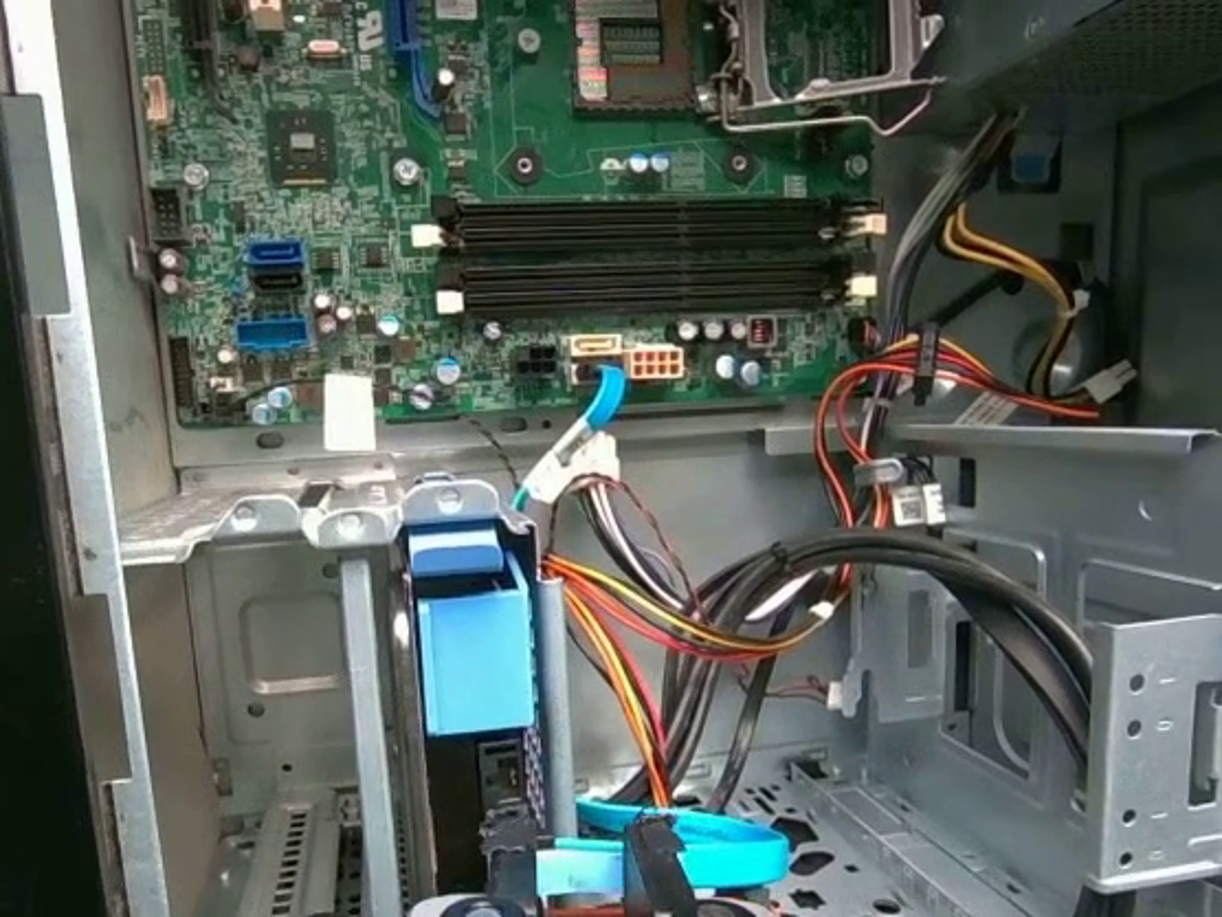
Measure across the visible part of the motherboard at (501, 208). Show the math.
Physical size ≈ 23.8 cm
Opposite edges: (149, 214), (865, 202)
Apparent size = √((865 - 149)² + (214 - 202)²) = 716 px
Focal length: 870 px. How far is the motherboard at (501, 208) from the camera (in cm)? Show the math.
Depth = focal length × physical size / apparent size = 870 × 23.8 / 716 = 28.9 cm
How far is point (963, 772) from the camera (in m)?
0.288
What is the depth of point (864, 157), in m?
0.307
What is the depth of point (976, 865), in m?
0.275
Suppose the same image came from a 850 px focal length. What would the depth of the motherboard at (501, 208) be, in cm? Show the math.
Depth = focal length × physical size / apparent size = 850 × 23.8 / 716 = 28.3 cm
